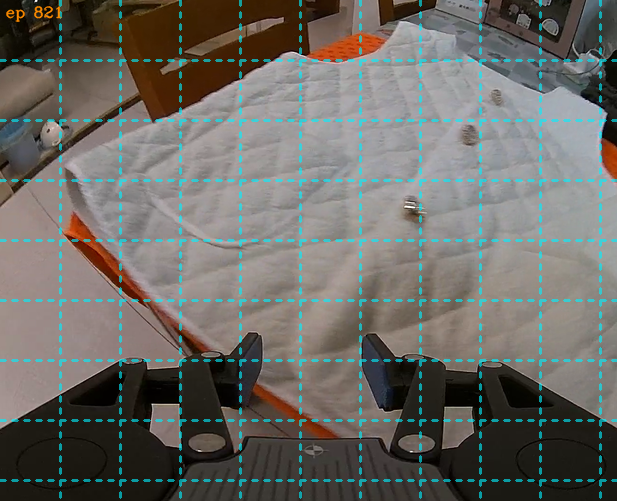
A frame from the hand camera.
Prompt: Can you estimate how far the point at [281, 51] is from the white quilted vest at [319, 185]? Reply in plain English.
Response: About 50.4 cm, straight-line.

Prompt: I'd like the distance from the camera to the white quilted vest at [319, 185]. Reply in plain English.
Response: The camera is 28.9 cm from the white quilted vest at [319, 185].

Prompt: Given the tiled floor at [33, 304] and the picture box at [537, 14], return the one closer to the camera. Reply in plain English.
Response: The picture box is closest.

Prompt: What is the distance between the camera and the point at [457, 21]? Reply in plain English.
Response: The camera is 74.5 cm from the point at [457, 21].

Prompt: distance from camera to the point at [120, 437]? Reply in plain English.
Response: I'd say 5.7 cm.

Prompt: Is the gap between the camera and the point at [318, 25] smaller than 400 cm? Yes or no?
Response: yes

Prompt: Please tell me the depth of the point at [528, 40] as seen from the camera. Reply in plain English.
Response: 72.2 cm, roughly.

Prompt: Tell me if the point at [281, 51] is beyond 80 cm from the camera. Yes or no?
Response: no

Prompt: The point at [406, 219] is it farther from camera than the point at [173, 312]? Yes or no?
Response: yes

